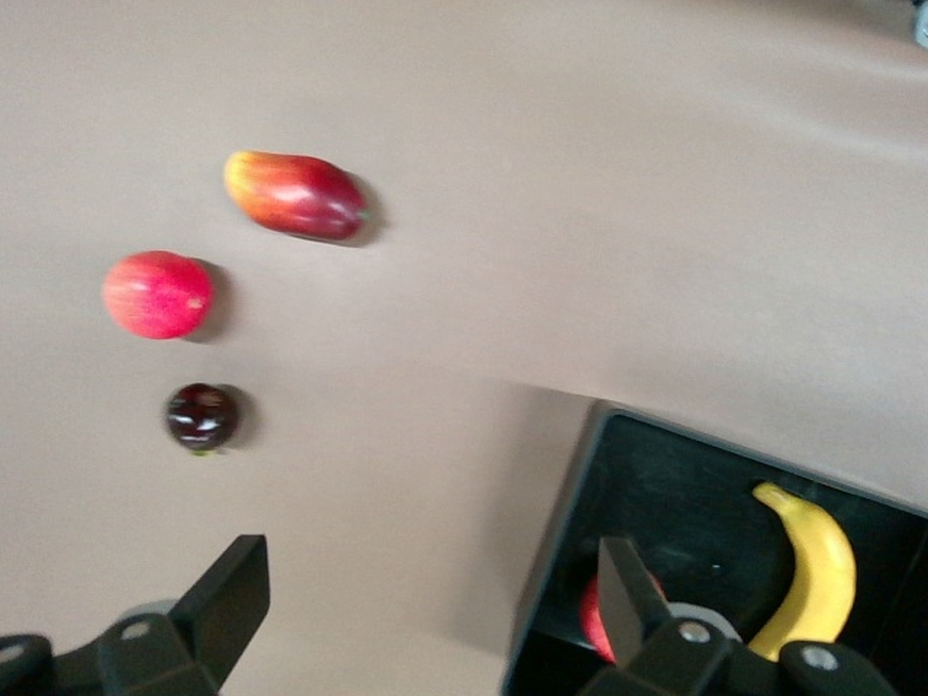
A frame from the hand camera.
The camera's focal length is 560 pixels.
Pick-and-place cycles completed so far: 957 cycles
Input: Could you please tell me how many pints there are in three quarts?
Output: Six pints
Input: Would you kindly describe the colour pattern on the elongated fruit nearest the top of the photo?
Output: Yellow blending into deep red
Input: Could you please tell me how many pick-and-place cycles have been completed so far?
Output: So far, 957 cycles have been completed.
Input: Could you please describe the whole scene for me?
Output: Several pieces of fruit, or fruit-like objects, rest on a plain beige surface, with a dark open container at the lower right. The container holds a curved yellow item and a partly hidden red one. Black gripper fingers reach into view along the bottom edge.
Input: Not the length, the width: how wide is the small dark fruit located at (200, 416)?
Output: Best guess: 6.1 centimetres.
